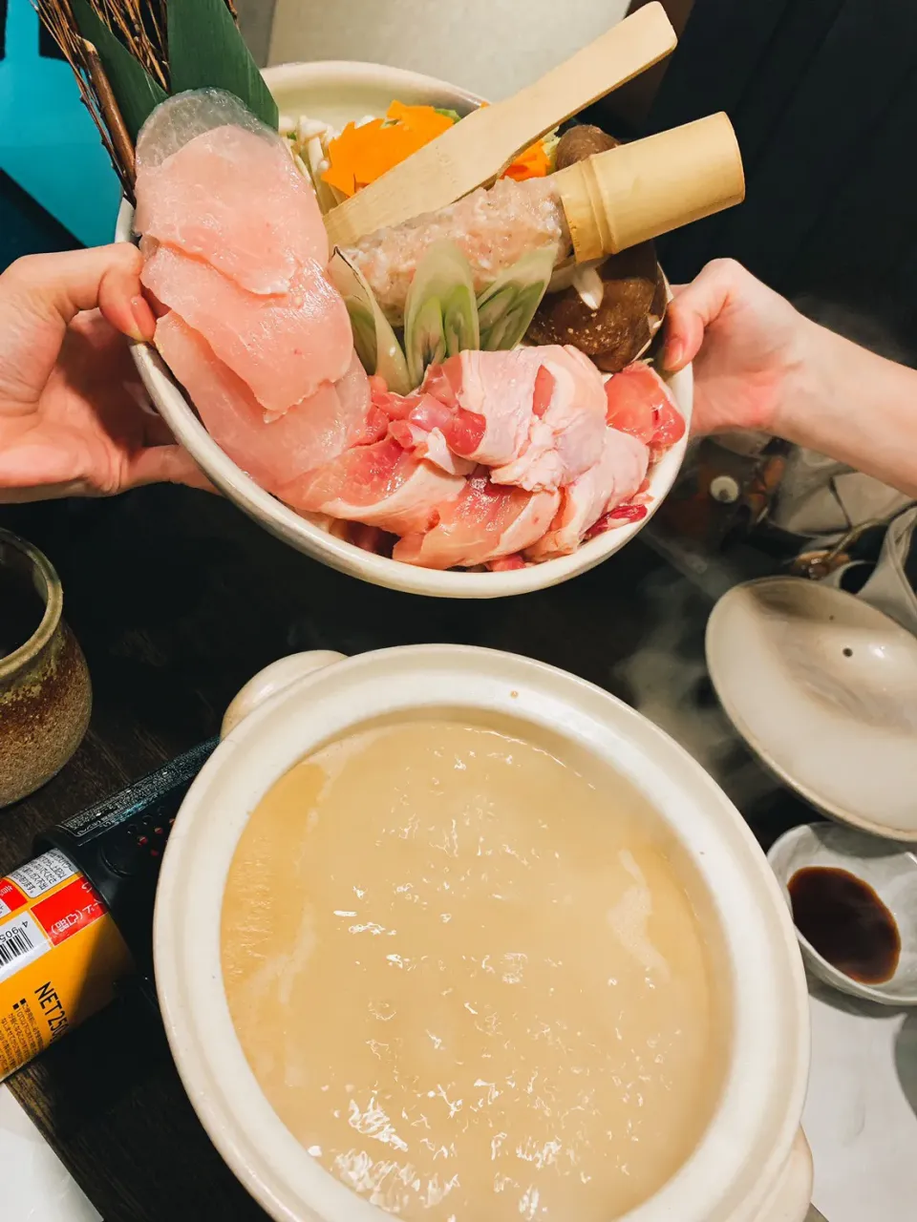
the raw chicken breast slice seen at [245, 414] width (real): 7 cm
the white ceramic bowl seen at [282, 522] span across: 25 cm
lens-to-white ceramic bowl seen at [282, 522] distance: 42 cm
